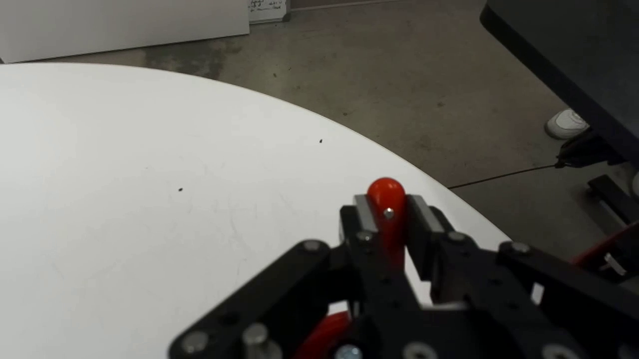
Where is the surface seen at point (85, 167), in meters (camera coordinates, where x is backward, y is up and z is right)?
(-0.290, 0.009, -0.184)

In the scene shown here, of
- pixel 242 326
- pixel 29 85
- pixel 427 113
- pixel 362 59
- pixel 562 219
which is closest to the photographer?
pixel 242 326

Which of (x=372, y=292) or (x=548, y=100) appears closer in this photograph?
(x=372, y=292)

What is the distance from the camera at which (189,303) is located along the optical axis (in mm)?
237

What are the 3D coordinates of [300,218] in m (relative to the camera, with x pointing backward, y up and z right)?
(-0.276, -0.029, -0.014)

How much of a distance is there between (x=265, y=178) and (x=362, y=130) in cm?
109.9

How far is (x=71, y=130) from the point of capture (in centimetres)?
30.9

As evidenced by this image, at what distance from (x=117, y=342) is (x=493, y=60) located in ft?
6.014

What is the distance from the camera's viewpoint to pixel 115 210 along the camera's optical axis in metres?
0.271

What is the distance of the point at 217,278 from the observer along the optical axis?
9.72 inches

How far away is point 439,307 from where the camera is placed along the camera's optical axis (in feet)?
0.325

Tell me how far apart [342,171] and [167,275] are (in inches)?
5.97

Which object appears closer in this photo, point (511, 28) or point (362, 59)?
point (511, 28)

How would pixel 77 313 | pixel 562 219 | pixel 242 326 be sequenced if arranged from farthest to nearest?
pixel 562 219 → pixel 77 313 → pixel 242 326

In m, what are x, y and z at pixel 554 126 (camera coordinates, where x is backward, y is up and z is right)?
(-1.422, 0.207, 0.914)

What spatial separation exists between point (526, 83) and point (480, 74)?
0.203 metres

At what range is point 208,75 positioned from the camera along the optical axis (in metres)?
1.453

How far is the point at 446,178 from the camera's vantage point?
4.141 ft

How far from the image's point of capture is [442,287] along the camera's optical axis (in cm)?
11.5

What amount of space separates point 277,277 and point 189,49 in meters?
1.624

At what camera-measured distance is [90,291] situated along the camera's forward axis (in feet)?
0.780

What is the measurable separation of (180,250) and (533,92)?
1.712m

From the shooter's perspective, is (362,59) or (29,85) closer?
(29,85)
